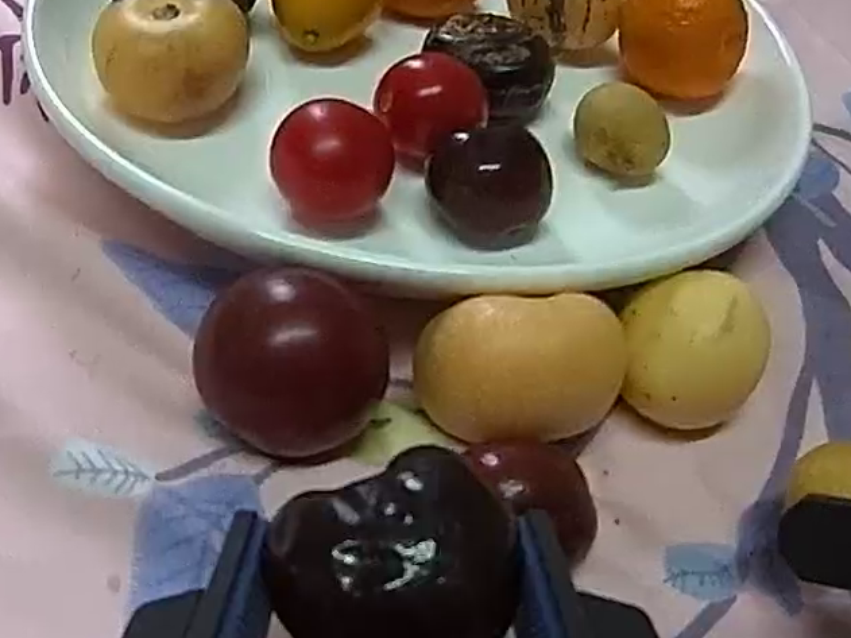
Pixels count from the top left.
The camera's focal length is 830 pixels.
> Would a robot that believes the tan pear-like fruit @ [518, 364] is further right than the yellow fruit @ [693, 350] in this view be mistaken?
yes
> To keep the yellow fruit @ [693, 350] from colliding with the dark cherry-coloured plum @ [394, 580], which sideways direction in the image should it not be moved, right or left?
left
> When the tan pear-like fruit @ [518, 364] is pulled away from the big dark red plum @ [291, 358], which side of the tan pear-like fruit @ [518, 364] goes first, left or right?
right
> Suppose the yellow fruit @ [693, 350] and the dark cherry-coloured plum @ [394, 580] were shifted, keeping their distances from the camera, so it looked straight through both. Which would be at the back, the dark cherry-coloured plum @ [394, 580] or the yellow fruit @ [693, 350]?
the yellow fruit
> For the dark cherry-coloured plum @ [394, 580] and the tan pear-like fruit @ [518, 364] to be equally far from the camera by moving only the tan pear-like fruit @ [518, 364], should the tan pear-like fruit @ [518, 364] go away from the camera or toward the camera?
toward the camera
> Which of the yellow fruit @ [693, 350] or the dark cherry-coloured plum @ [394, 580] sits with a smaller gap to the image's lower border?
the dark cherry-coloured plum
